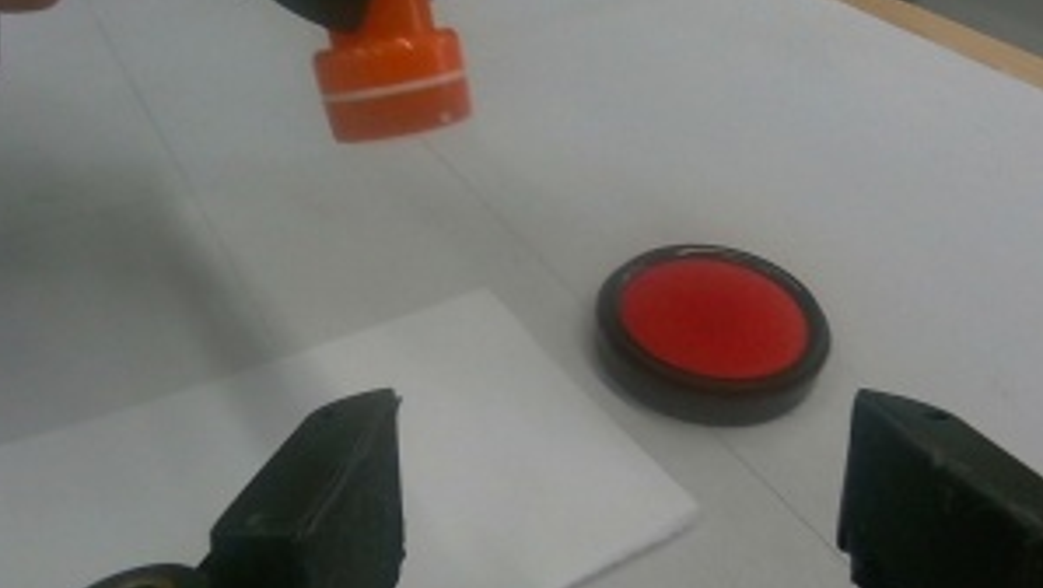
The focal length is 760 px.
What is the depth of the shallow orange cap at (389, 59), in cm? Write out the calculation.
Actual size ≈ 2.4 cm
Edge pixels: (316, 74), (457, 46)
Size in the image = √((457 - 316)² + (74 - 46)²) = 144 px
Depth = focal length × actual size / size in the image = 760 × 2.4 / 144 = 12.7 cm
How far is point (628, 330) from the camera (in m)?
0.218
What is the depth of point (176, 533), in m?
0.178
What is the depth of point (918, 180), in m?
0.310
